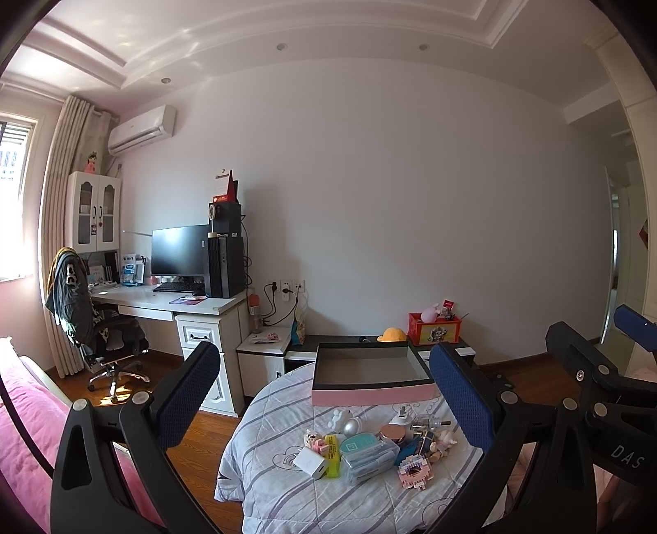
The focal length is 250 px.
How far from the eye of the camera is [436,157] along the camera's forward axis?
159.5cm

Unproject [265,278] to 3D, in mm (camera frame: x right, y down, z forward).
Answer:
(-402, 60, 1762)

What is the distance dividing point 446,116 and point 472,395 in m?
2.150

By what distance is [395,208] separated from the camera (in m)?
1.655

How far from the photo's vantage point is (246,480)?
30.1 cm

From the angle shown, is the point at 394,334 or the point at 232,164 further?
the point at 232,164

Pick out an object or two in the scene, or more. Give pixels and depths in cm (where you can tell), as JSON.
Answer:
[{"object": "clear floss box", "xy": [368, 456]}, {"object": "white charger", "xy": [312, 462], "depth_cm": 31.1}, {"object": "red toy box", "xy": [434, 329], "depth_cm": 149.2}, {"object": "white desk", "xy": [164, 302], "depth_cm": 131.5}, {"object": "rose-lidded jar", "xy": [392, 431], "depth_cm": 35.7}, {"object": "pink bedspread", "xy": [47, 417]}]

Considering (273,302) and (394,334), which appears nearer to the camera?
(394,334)

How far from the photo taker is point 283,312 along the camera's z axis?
5.748 ft

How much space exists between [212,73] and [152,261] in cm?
169.8

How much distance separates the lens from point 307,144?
1.657 m

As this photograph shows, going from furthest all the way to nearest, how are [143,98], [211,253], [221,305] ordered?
[143,98]
[211,253]
[221,305]

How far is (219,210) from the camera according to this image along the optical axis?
56.98 inches

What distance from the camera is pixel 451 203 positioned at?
161.8cm

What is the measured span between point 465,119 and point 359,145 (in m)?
0.953

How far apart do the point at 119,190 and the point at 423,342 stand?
295.3 centimetres

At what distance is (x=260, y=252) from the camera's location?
5.732ft

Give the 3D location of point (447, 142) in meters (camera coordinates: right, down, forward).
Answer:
(0.948, -0.970, 1.574)
